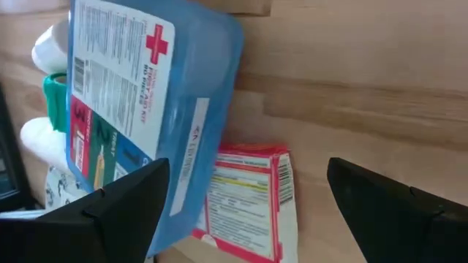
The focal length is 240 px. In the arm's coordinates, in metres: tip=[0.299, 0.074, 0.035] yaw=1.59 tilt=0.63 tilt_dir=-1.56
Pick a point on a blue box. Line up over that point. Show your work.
Blue box: at (147, 96)
Where the gripper would land: (293, 142)
Gap right in the picture ≈ -0.060 m
Gap up in the picture ≈ 0.030 m
Picture right, in the arm's axes = (cos(yaw), sin(yaw)) = (cos(1.59), sin(1.59)) = (-0.019, 1.000)
Picture up, in the arm's axes = (-sin(yaw), cos(yaw)) = (-1.000, -0.019)
Move = gap right * picture right + gap up * picture up = -0.060 * (-0.019, 1.000) + 0.030 * (-1.000, -0.019) = (-0.029, -0.061) m
Goal = tip + move = (0.299, 0.074) + (-0.029, -0.061) = (0.270, 0.013) m
Length of the move = sqrt((-0.029)^2 + (-0.061)^2) = 0.068 m
Lined up before moving (within 0.02 m)? 0.068 >= 0.02, so no
